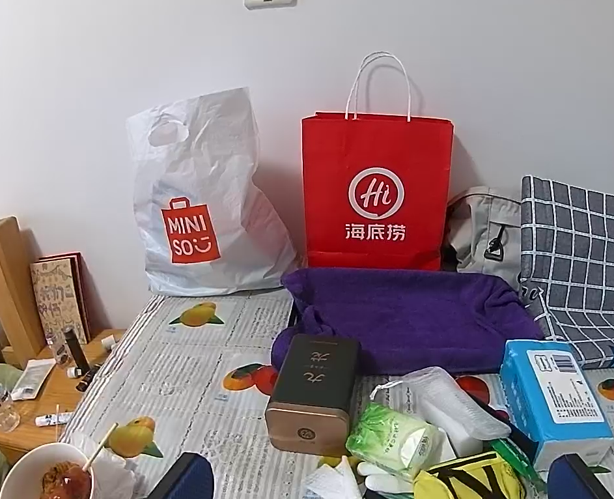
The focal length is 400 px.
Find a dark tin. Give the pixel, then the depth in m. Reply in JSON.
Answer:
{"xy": [313, 402], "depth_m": 0.355}

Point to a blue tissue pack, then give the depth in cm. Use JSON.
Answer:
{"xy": [553, 405], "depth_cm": 32.5}

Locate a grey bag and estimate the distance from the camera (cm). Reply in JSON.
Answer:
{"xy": [482, 232], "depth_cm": 63.8}

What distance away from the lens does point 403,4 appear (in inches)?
23.79

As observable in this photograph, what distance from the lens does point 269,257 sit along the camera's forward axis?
0.64m

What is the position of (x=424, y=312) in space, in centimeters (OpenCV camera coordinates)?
(17.7, 9.3, 58.1)

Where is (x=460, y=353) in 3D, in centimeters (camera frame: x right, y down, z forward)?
(18.4, 12.2, 44.6)

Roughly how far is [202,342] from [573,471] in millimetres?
531

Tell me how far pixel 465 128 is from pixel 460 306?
33.5 cm

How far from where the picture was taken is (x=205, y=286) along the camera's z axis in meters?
0.64

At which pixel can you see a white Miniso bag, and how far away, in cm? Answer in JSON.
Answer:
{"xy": [199, 210], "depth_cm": 56.4}

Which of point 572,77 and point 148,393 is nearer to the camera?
point 148,393

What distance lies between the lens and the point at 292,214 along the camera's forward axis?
0.78 metres

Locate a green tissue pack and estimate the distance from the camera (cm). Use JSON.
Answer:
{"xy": [394, 441], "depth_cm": 32.4}

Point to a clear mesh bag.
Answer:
(456, 412)

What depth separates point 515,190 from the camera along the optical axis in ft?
2.00

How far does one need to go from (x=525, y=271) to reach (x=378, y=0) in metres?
0.53

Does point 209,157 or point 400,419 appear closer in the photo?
point 400,419

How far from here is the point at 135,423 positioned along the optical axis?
1.363 feet

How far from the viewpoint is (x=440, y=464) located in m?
0.31

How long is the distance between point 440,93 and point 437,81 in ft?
0.08

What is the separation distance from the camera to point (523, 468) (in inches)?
11.39

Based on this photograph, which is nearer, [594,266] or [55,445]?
[55,445]
